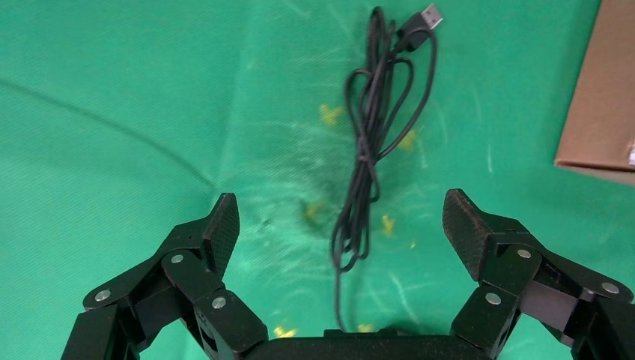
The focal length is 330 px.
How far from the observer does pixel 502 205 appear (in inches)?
9.75

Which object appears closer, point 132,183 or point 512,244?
point 512,244

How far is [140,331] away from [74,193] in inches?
4.40

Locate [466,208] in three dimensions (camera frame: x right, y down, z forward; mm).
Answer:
(58, 10, 130)

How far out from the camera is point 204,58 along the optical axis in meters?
0.173

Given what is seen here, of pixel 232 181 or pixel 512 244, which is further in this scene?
pixel 232 181

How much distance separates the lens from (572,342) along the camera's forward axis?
92mm

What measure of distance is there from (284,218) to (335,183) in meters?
0.038

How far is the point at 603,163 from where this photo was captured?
217 mm

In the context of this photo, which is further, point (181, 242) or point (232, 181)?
point (232, 181)

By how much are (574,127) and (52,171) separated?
336mm

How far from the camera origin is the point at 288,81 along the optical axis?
188 millimetres

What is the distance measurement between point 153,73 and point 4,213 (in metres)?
0.100

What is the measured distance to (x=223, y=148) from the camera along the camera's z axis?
184 mm

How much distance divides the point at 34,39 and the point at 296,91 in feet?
0.414

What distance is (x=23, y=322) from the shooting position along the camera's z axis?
16.9 centimetres

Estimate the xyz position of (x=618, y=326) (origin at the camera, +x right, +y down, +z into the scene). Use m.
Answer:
(0.070, 0.034, 0.077)

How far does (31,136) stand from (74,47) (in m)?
0.048

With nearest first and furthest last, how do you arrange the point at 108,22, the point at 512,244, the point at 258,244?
1. the point at 512,244
2. the point at 108,22
3. the point at 258,244

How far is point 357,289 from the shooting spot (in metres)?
0.225

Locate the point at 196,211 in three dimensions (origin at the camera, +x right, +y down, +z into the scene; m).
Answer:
(-0.070, 0.016, 0.185)

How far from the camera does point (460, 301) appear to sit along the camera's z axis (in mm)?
253

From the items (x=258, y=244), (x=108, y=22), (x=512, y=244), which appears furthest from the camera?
(x=258, y=244)
